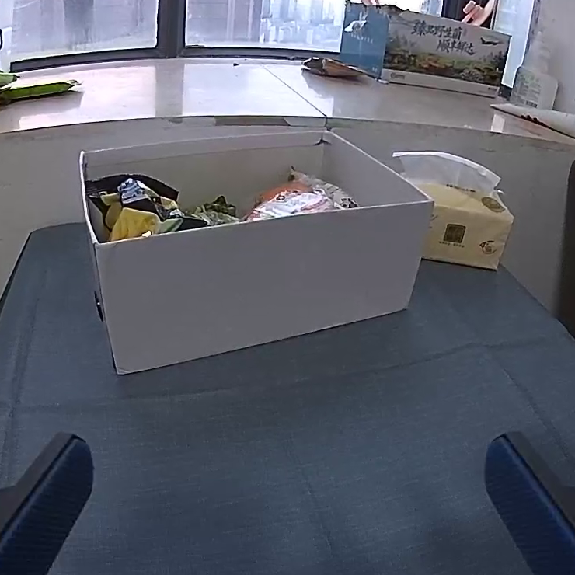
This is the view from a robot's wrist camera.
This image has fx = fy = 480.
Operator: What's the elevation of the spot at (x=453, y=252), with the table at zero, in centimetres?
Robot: 1.7
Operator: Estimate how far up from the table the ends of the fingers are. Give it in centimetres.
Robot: 17.2
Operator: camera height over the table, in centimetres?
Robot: 27.7
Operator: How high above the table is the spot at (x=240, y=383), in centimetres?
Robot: 0.0
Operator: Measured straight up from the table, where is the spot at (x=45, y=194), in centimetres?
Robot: 4.3
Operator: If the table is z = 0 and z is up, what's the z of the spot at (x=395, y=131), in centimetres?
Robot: 11.3
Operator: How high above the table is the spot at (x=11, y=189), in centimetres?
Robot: 5.5
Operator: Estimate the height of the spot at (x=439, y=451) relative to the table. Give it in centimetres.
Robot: 0.0
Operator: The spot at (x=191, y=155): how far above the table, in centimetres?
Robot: 10.2
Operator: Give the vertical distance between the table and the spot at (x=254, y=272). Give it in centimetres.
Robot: 7.6
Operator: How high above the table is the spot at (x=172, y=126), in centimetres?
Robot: 11.7
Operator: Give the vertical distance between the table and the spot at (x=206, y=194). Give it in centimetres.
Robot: 5.5
